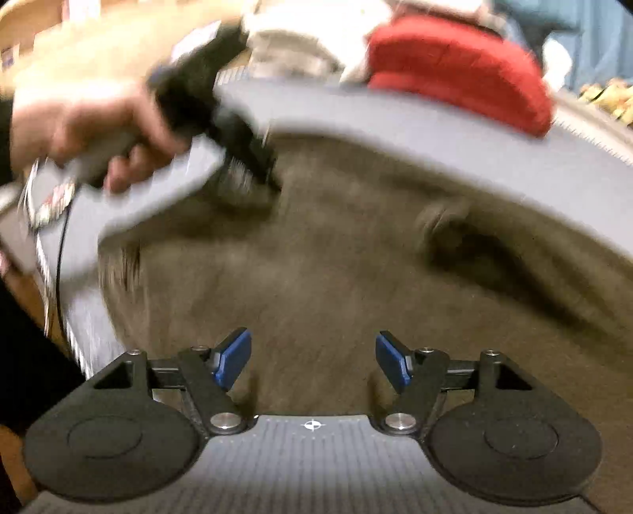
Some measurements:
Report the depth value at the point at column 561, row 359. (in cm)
19.5 centimeters

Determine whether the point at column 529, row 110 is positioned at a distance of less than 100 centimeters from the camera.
Yes

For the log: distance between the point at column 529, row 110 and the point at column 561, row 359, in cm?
70.6 centimeters

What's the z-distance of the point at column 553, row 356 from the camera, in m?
0.198 meters

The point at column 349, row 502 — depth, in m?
0.037 meters

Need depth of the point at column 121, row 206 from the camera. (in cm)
41.9 centimeters

